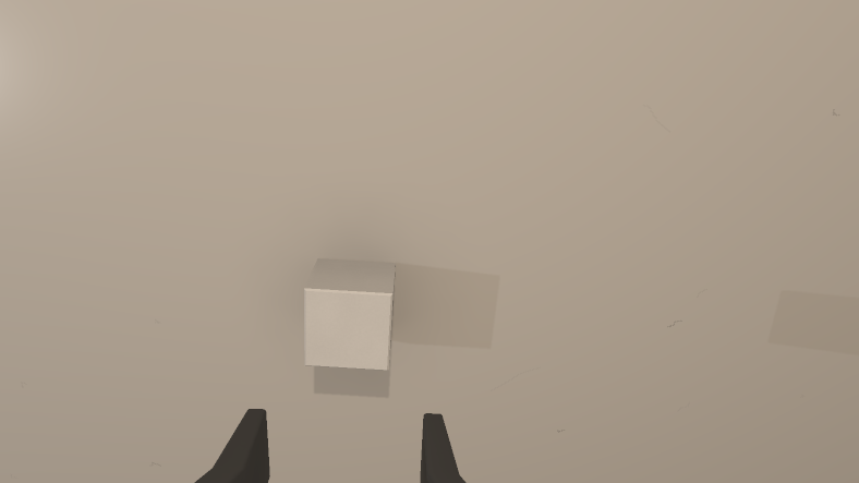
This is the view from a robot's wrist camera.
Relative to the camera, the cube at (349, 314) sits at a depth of 21.4 centimeters.
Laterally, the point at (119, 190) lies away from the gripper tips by 10.6 centimeters left.
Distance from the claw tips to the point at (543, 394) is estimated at 15.9 centimeters.
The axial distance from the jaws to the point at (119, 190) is 12.4 centimeters.
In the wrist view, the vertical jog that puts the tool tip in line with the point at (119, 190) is 3.3 centimeters up.
